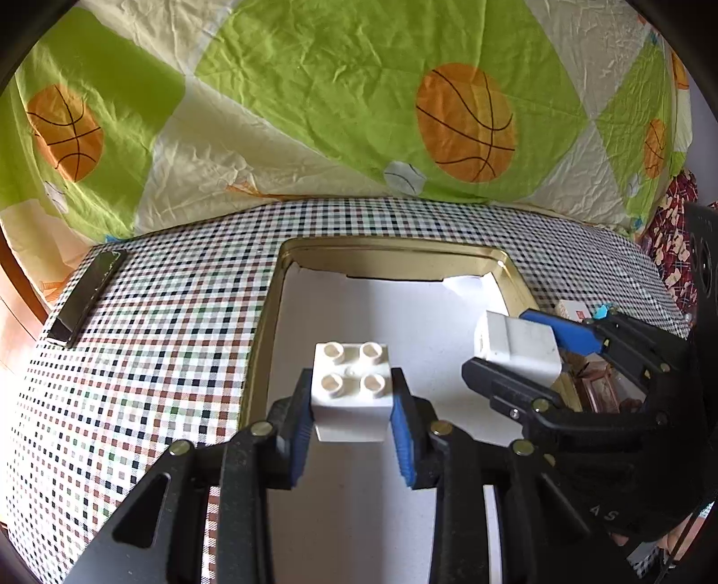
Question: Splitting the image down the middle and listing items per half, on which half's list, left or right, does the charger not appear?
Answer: Left

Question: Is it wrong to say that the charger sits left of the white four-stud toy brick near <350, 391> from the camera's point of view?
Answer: Yes

